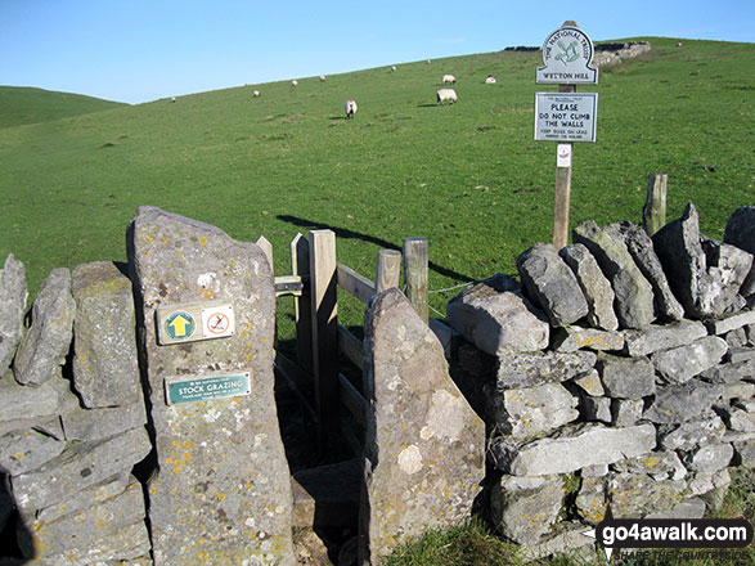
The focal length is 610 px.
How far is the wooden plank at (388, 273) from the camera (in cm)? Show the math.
Edges: (384, 248), (382, 291)
Physical size ≈ 32.3 cm
Size in pixels = √((384 - 382)² + (291 - 248)²) = 43 px
Distance = focal length × physical size / size in pixels = 610 × 32.3 / 43 = 458.2 cm
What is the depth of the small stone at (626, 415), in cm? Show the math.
Edges: (612, 413), (642, 413)
Physical size ≈ 20.8 cm
Size in pixels = 642 - 612 = 30 px
Distance = focal length × physical size / size in pixels = 610 × 20.8 / 30 = 422.9 cm
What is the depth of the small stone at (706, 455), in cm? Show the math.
Edges: (684, 462), (733, 453)
Physical size ≈ 37.0 cm
Size in pixels = √((733 - 684)² + (462 - 453)²) = 50 px
Distance = focal length × physical size / size in pixels = 610 × 37.0 / 50 = 451.4 cm
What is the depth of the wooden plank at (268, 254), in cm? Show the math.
Edges: (255, 241), (273, 271)
Physical size ≈ 33.9 cm
Size in pixels = √((273 - 255)² + (271 - 241)²) = 35 px
Distance = focal length × physical size / size in pixels = 610 × 33.9 / 35 = 590.8 cm
